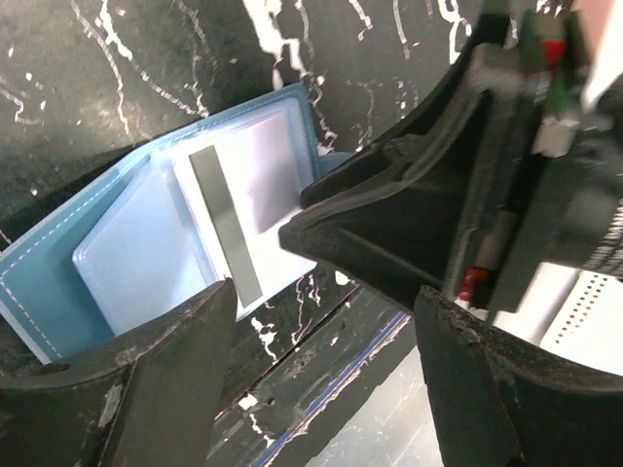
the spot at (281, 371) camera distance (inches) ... 11
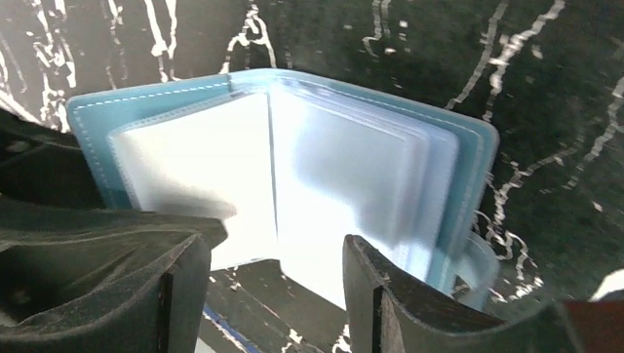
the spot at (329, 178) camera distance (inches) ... 6
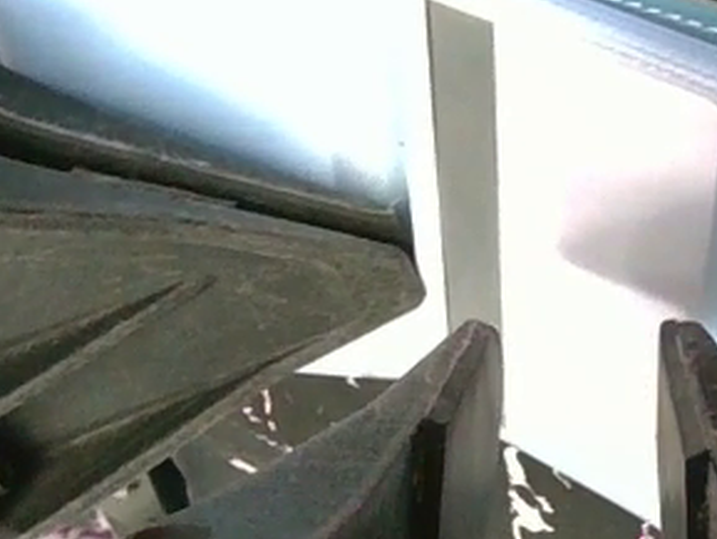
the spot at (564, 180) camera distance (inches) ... 6
